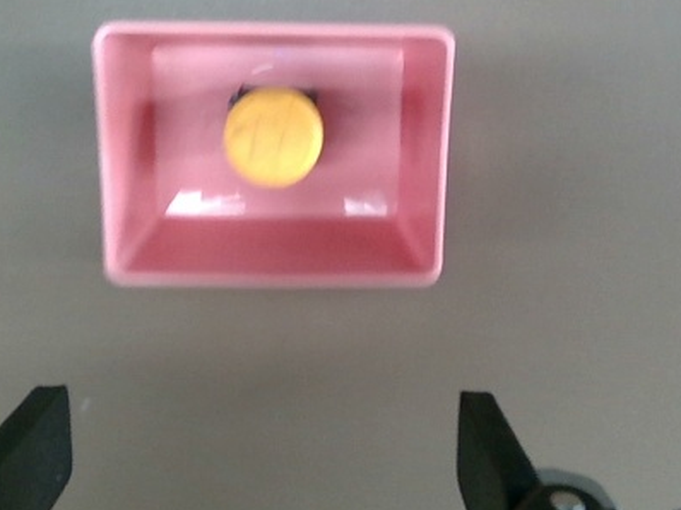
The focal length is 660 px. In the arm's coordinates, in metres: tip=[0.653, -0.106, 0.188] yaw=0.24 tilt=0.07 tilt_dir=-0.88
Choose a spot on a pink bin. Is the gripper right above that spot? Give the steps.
Pink bin: at (185, 223)
Going straight down, the gripper lands at: (279, 214)
Gap right in the image ≈ -0.049 m
Gap up in the image ≈ -0.003 m
Image right, in the arm's axes = (cos(yaw), sin(yaw)) = (cos(0.24), sin(0.24)) = (0.971, 0.238)
Image up, in the arm's axes = (-sin(yaw), cos(yaw)) = (-0.238, 0.971)
Move = gap right × image right + gap up × image up = -0.049 × (0.971, 0.238) + (-0.003) × (-0.238, 0.971) = (-0.047, -0.015) m
Target = tip + move = (0.653, -0.106) + (-0.047, -0.015) = (0.606, -0.121) m
Length of the move = √((-0.047)² + (-0.015)²) = 0.049 m
Lined up (within 0.02 m)? 0.049 ≥ 0.02, so no
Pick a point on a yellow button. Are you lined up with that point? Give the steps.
Yellow button: at (272, 137)
Going straight down, the gripper lands at: (279, 214)
Gap right in the image ≈ 0.000 m
Gap up in the image ≈ 0.054 m
Image right, in the arm's axes = (cos(yaw), sin(yaw)) = (cos(0.24), sin(0.24)) = (0.971, 0.238)
Image up, in the arm's axes = (-sin(yaw), cos(yaw)) = (-0.238, 0.971)
Move = gap right × image right + gap up × image up = 0.000 × (0.971, 0.238) + 0.054 × (-0.238, 0.971) = (-0.013, 0.052) m
Target = tip + move = (0.653, -0.106) + (-0.013, 0.052) = (0.640, -0.054) m
Length of the move = √((-0.013)² + 0.052²) = 0.054 m
Lined up (within 0.02 m)? 0.054 ≥ 0.02, so no
